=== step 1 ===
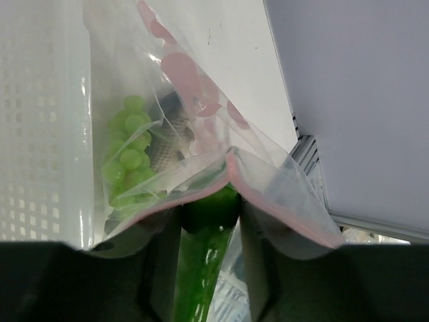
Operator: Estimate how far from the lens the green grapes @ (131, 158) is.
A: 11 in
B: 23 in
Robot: A
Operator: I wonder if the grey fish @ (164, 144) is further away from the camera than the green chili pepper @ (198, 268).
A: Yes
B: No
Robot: A
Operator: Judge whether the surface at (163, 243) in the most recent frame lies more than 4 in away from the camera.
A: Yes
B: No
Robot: B
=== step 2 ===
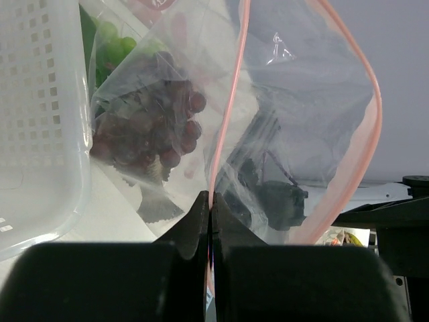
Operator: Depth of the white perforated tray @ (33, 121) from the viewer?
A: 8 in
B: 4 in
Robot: A
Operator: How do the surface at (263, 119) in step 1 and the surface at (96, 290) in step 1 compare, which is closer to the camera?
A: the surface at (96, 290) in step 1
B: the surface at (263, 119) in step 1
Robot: A
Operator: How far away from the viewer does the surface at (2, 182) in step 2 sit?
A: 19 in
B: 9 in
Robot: B
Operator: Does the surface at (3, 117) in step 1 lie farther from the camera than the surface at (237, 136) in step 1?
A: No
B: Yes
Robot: A
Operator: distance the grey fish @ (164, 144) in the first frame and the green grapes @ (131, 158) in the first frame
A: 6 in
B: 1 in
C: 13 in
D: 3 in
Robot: D
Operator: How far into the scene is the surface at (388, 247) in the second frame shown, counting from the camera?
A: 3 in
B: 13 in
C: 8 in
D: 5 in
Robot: C
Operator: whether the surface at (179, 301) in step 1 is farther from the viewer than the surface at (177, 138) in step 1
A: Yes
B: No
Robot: B
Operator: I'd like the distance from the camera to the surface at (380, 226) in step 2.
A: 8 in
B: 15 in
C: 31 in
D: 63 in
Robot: A
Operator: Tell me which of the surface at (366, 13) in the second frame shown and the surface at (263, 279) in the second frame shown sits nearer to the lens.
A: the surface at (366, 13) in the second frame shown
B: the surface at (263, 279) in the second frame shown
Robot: B
